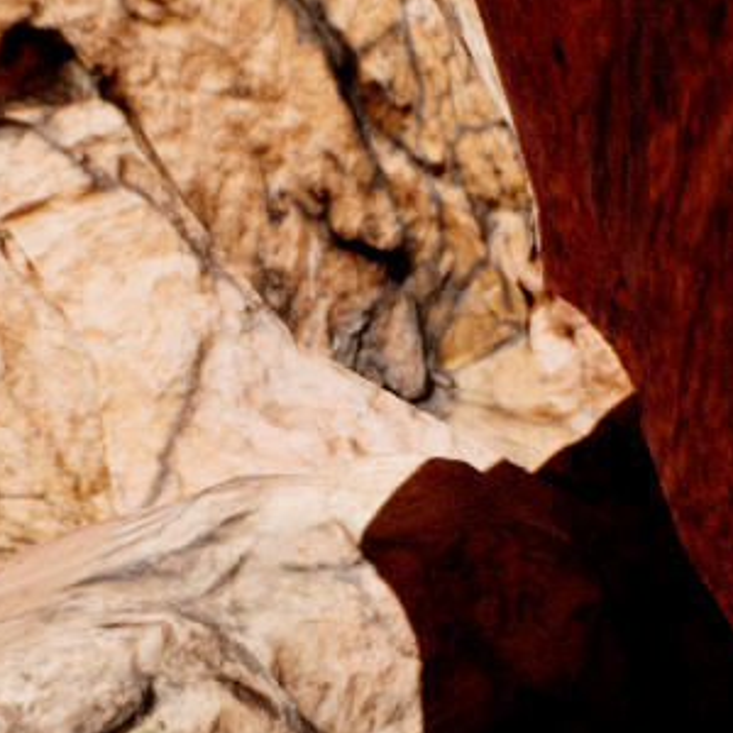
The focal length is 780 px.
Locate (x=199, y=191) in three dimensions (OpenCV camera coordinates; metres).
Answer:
(-3.91, -3.94, 19.06)

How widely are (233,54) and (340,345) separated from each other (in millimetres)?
7547

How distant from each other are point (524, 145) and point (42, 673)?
553 centimetres

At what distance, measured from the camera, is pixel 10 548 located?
11191 millimetres

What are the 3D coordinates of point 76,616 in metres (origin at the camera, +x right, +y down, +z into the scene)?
(-2.69, 2.35, 7.05)

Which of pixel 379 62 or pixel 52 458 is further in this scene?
pixel 379 62

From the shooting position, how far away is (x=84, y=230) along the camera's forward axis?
15783mm

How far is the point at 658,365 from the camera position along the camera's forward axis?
3377 millimetres

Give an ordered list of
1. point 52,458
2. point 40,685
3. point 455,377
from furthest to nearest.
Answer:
1. point 455,377
2. point 52,458
3. point 40,685

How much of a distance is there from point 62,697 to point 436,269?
19.1m

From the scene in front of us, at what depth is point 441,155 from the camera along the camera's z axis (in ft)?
78.1

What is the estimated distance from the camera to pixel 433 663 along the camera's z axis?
8.42 metres

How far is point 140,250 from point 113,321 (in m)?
1.60

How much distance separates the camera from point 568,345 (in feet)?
77.6

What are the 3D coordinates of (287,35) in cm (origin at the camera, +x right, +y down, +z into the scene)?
(-198, -812, 2094)

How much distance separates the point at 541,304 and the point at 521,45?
69.9 feet

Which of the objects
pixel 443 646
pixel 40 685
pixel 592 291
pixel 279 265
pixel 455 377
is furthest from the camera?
pixel 455 377

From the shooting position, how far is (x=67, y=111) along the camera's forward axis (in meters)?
17.4

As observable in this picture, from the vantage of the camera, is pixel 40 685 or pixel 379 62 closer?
pixel 40 685

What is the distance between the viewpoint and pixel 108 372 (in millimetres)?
14287

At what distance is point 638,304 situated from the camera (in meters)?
3.47

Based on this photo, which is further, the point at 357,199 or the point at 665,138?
the point at 357,199

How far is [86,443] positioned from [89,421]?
1.55ft
